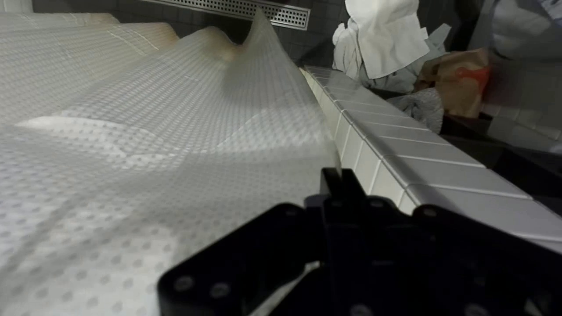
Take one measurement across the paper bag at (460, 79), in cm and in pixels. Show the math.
True size ≈ 22.0 cm
Edge pixels: (421, 69), (485, 86)
Size in pixels = √((485 − 421)² + (86 − 69)²) = 66 px
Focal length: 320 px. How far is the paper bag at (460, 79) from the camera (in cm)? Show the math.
Depth = focal length × true size / size in pixels = 320 × 22.0 / 66 = 106.7 cm
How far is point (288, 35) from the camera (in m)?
1.176
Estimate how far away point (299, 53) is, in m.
1.205
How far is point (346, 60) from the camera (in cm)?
117.1
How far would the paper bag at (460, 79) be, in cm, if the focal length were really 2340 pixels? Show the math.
Depth = focal length × true size / size in pixels = 2340 × 22.0 / 66 = 780.0 cm
